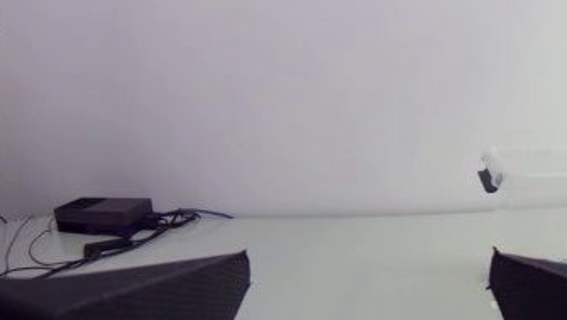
the point at (63, 129) distance from viewpoint ... 0.94 meters
depth of the point at (493, 22) ... 0.65 meters
the point at (215, 131) vs the point at (501, 183) farther ... the point at (215, 131)
the point at (234, 171) z distance from camera ... 0.84 meters
camera proximity the point at (92, 283) vs the point at (220, 146) ... the point at (92, 283)
real distance the point at (234, 171) to the point at (63, 129) ... 0.53 meters
est. distance the point at (501, 183) to the point at (493, 22) ... 0.50 meters
